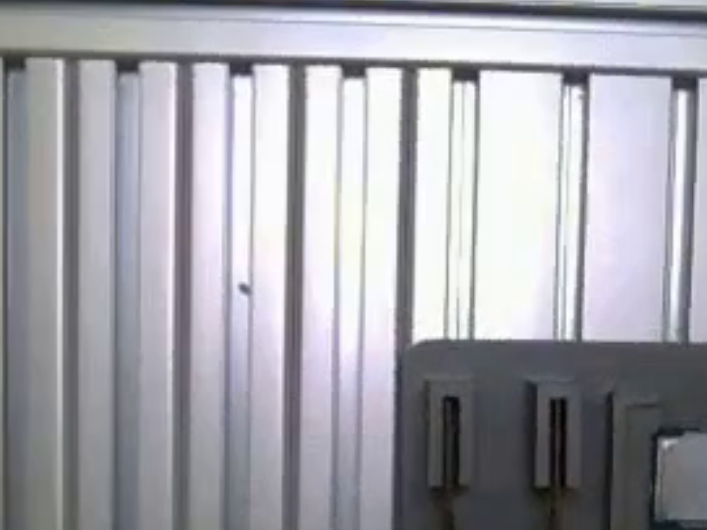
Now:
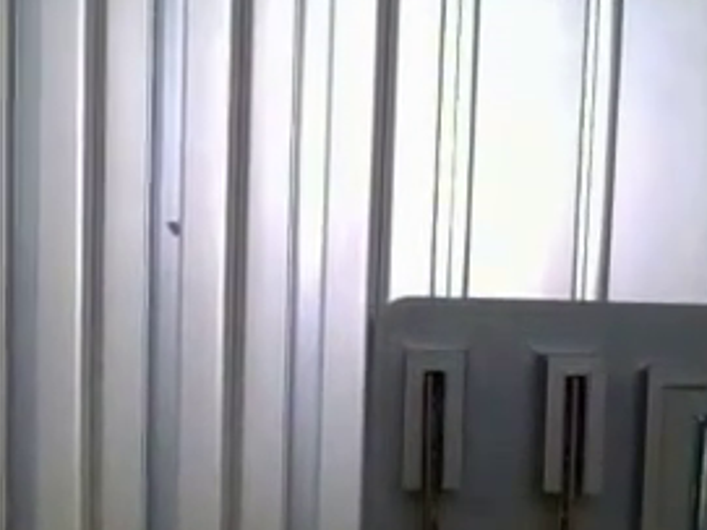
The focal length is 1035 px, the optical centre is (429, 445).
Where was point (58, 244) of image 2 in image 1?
[155, 303]
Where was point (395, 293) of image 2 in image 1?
[417, 336]
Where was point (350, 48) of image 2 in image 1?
[380, 149]
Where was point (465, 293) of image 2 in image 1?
[471, 335]
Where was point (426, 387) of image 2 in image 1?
[444, 409]
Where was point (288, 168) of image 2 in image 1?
[333, 242]
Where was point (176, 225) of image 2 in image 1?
[245, 287]
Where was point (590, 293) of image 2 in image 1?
[569, 332]
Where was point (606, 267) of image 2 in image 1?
[580, 314]
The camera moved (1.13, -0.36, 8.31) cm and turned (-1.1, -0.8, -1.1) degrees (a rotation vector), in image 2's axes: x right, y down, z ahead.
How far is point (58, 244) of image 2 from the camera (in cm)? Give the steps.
Same point in image 1: (155, 303)
Lens distortion: small
With the camera's turn undone = (155, 303) rotated by (1.1, 0.8, 1.1) degrees = (173, 278)
Parallax in x = 173 - 58 = 115 px
Pixels from centre = 173 - 429 = -256 px
Depth = (focal length * move right - pixels from centre * move ahead) / parallax = (1035 * 1.13 - (-256) * 8.31) / 115 = (1169.55 - (-2127.36)) / 115 = 3296.91 / 115 = 28.7 cm
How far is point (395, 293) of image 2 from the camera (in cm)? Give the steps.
Same point in image 1: (417, 336)
Lens distortion: small
With the camera's turn undone = (417, 336) rotated by (1.1, 0.8, 1.1) degrees = (434, 316)
Parallax in x = 434 - 395 = 39 px
Pixels from centre = 434 - 429 = 5 px
Depth = (focal length * move right - pixels from centre * move ahead) / parallax = (1035 * 1.13 - 5 * 8.31) / 39 = (1169.55 - 41.55) / 39 = 1128 / 39 = 28.9 cm
